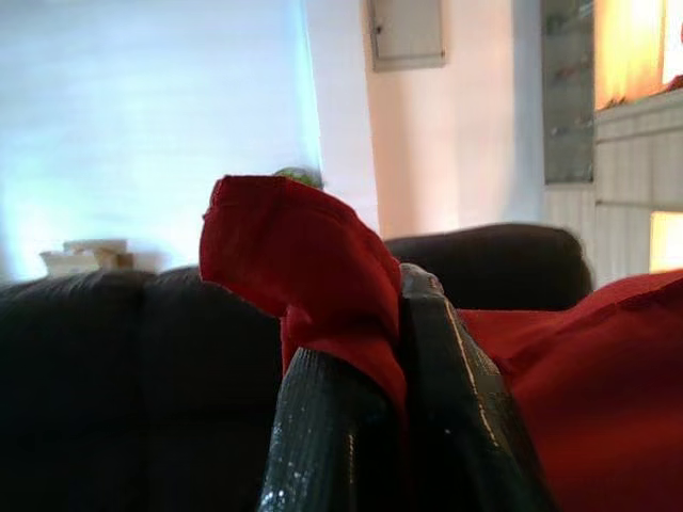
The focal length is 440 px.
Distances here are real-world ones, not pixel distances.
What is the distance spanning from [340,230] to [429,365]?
2.4 centimetres

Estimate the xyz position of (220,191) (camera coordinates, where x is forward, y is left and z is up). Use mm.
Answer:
(68, 20, 10)

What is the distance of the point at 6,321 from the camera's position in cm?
77.6

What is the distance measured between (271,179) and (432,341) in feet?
0.11

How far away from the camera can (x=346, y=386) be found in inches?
2.25

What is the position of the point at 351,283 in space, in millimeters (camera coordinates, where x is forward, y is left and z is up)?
(64, -1, -4)

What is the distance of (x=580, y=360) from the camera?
0.10m

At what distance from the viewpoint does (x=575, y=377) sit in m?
0.09

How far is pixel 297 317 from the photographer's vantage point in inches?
2.58

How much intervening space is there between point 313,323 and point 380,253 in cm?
2.0

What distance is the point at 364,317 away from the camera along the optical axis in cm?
6.3

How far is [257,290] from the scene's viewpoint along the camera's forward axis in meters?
0.07

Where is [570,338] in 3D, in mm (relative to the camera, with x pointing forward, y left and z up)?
(102, -53, -20)

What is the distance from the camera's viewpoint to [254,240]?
0.222ft

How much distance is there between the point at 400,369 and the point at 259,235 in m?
0.03

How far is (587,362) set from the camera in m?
0.10
